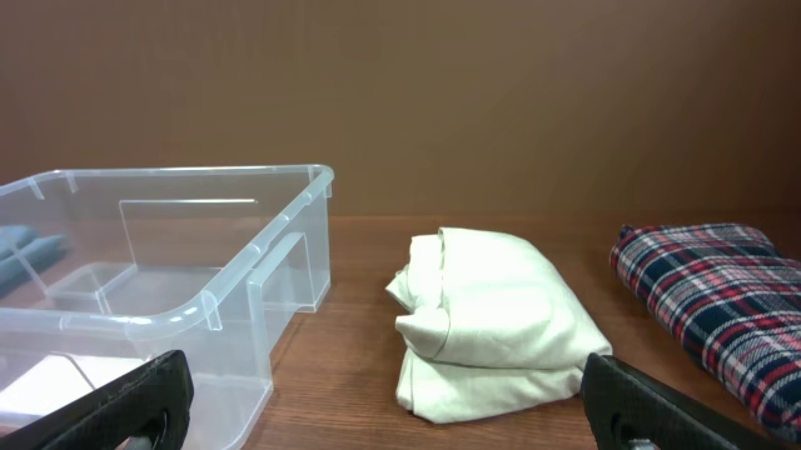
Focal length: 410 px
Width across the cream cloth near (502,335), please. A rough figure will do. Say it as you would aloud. fourteen centimetres
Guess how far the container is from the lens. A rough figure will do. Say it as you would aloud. fifty-three centimetres
